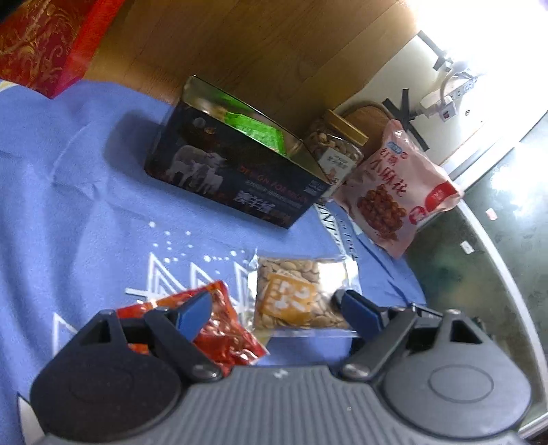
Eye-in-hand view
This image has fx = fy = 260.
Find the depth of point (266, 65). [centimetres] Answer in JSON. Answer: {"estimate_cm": 34.5}
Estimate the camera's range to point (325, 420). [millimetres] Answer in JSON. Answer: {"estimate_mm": 43}
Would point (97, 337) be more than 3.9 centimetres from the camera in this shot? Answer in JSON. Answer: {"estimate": true}
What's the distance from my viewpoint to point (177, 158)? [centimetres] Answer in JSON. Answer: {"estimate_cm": 22.2}
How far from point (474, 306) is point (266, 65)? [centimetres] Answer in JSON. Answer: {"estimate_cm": 72.0}
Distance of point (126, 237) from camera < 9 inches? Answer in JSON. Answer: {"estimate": true}
